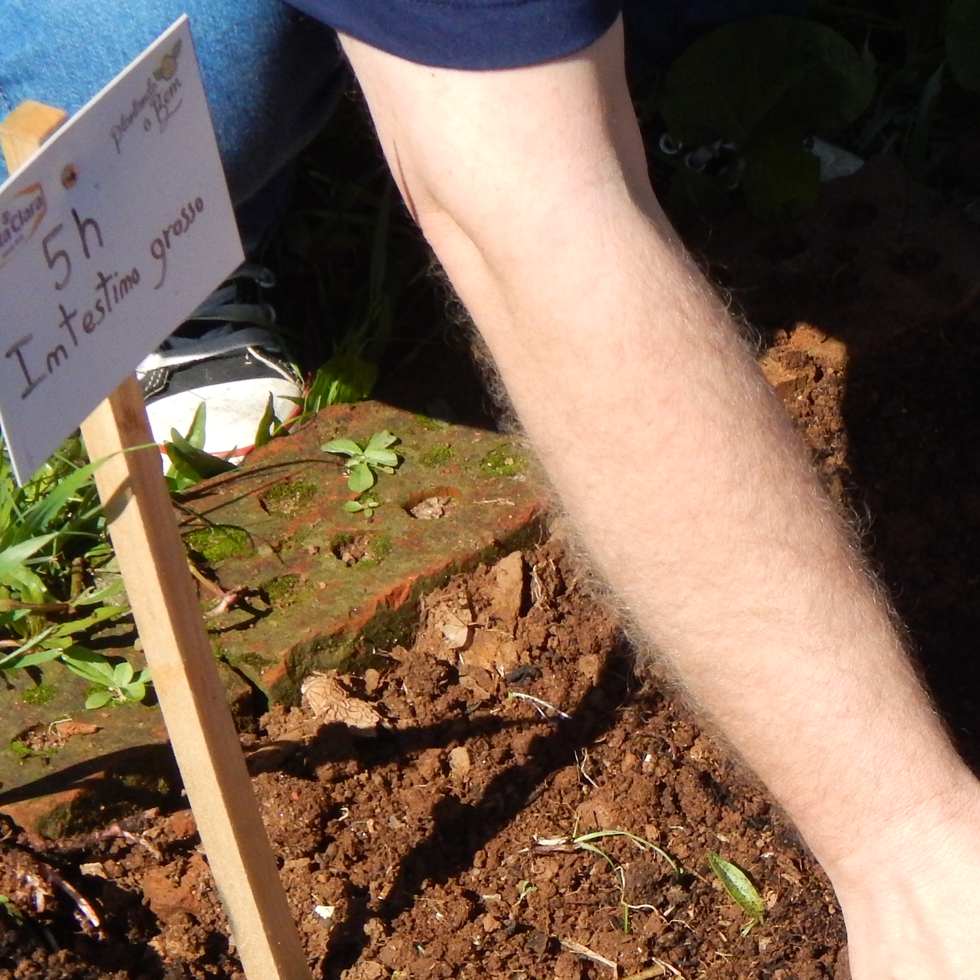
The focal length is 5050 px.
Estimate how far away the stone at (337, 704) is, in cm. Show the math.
Edge pixels: (306, 677), (373, 730)
Actual span ~ 3.7 cm
Span in the image = sqrt((373 - 306)**2 + (730 - 677)**2) = 85 px
Depth = focal length * actual span / span in the image = 5050 * 3.7 / 85 = 219.8 cm
